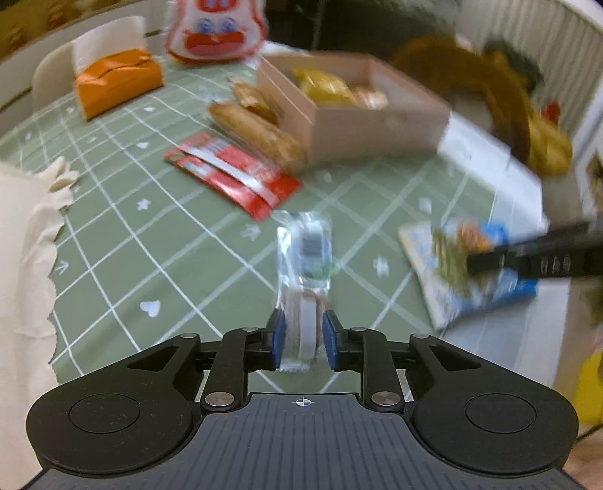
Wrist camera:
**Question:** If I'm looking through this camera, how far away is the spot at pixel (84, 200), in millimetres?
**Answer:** 229 millimetres

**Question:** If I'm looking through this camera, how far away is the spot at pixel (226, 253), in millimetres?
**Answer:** 213 millimetres

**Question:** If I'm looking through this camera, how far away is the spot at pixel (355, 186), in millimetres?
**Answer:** 274 millimetres

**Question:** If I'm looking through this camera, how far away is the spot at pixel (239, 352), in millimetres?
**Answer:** 84 millimetres

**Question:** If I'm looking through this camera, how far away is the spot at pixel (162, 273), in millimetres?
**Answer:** 197 millimetres

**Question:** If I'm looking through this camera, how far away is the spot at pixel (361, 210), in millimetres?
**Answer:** 255 millimetres

